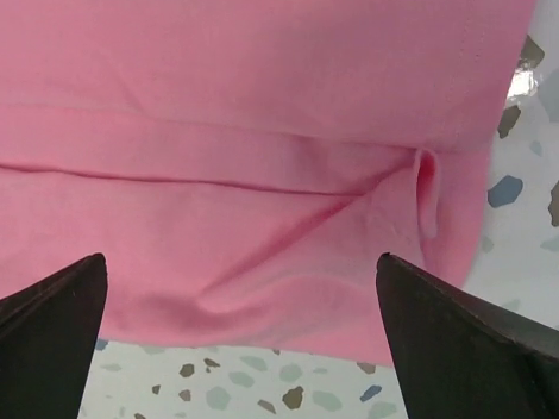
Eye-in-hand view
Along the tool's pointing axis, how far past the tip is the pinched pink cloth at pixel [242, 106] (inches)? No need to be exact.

About 3 in, forward only.

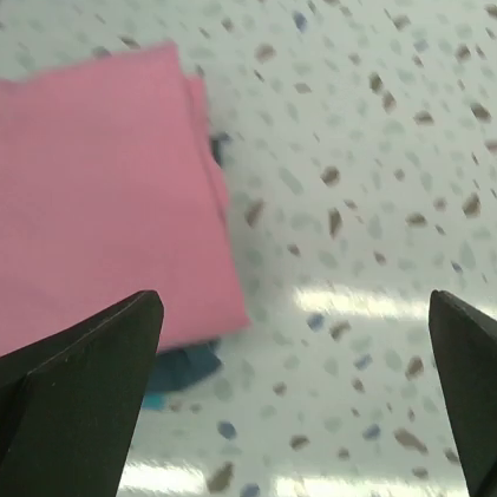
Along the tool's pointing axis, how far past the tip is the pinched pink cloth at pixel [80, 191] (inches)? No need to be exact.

About 6 in, forward only.

